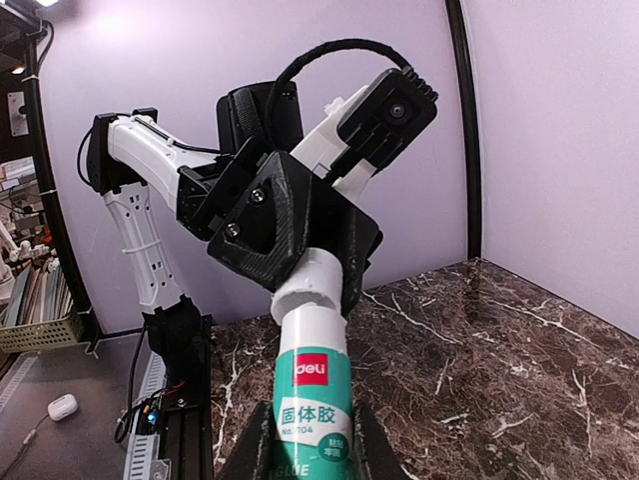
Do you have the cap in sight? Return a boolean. True
